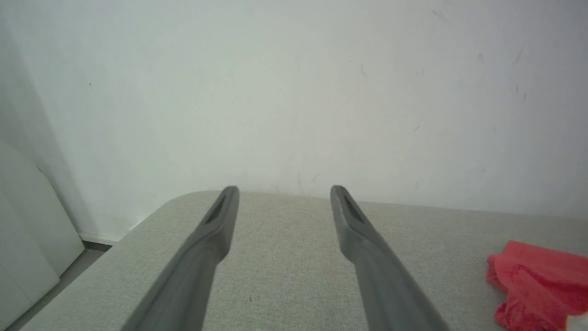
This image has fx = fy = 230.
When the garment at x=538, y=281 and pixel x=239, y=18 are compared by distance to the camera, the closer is the garment at x=538, y=281.
